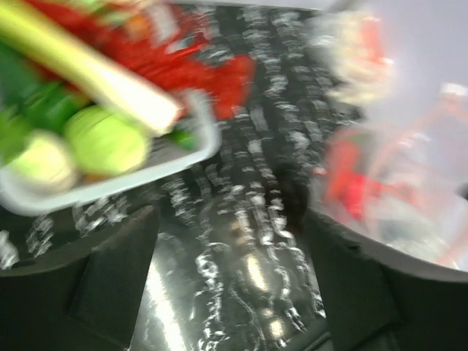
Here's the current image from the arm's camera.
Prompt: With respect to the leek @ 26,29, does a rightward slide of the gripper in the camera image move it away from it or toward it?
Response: away from it

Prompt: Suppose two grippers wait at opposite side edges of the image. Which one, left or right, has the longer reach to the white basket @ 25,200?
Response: right

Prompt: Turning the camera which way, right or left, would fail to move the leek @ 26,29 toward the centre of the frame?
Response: right

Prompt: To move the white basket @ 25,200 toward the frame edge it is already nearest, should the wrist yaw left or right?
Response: right

